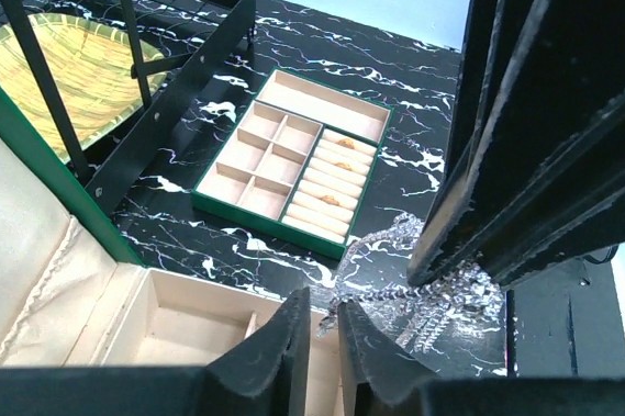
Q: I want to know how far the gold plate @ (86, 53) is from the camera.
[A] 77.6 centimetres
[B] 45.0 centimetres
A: [B] 45.0 centimetres
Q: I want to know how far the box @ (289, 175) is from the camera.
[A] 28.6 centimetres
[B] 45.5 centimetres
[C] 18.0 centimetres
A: [B] 45.5 centimetres
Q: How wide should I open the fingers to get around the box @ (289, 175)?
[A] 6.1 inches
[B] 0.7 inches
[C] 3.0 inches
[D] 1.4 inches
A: [A] 6.1 inches
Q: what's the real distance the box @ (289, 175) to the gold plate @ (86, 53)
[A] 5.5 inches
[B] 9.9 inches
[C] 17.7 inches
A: [B] 9.9 inches
